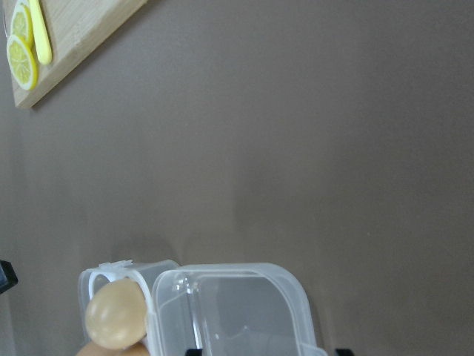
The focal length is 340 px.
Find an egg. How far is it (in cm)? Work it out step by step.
Position in the image: (115, 311)
Opposite edges: (85, 323), (146, 307)
Size in pixels = √((146 − 85)² + (323 − 307)²) = 63 px
Actual size ≈ 4.0 cm
Distance = focal length × actual size ÷ size in pixels = 340 × 4.0 ÷ 63 = 21.6 cm
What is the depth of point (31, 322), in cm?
49.7
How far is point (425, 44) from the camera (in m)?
0.136
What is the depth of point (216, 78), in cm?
21.3
